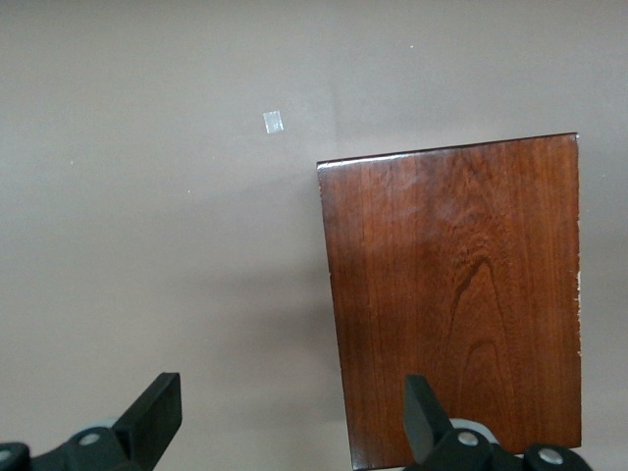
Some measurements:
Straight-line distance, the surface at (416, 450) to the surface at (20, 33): 29 in.
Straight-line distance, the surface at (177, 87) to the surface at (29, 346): 19 in.
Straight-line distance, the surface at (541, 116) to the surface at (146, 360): 29 in.
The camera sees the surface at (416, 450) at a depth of 5 in.
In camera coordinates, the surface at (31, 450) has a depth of 25 in.
